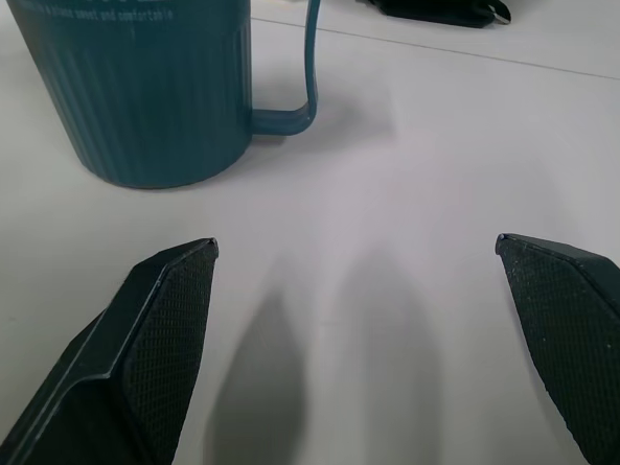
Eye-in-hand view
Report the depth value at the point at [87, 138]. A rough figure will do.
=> about 0.15 m
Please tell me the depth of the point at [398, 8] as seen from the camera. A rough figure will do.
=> about 0.31 m
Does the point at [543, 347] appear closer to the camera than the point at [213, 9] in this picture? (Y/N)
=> Y
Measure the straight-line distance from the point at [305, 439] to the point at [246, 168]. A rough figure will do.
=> about 0.11 m
